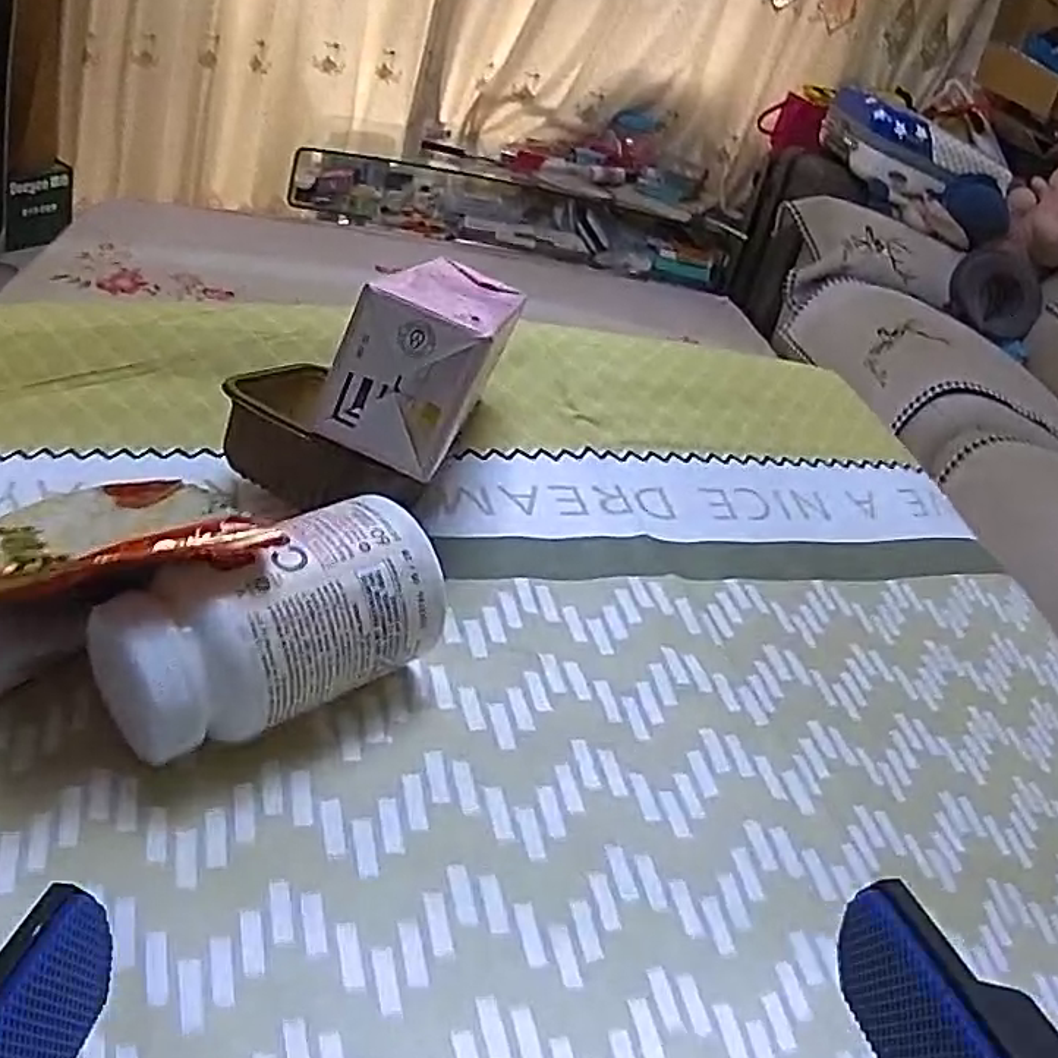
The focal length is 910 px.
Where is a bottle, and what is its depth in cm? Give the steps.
Location: (216, 654)
Endpoints: (246, 567), (302, 712)
Span in pixels = sqrt((302 - 246)^2 + (712 - 567)^2) = 155 px
True span ≈ 3.6 cm
Distance = focal length * true span / span in pixels = 910 * 3.6 / 155 = 21.1 cm
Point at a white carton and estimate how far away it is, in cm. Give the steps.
Location: (427, 336)
Endpoints: (348, 329), (479, 391)
Span in pixels = sqrt((479 - 348)^2 + (391 - 329)^2) = 145 px
True span ≈ 4.1 cm
Distance = focal length * true span / span in pixels = 910 * 4.1 / 145 = 25.7 cm
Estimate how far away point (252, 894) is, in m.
0.192
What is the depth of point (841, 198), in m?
1.953
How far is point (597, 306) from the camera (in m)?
2.045
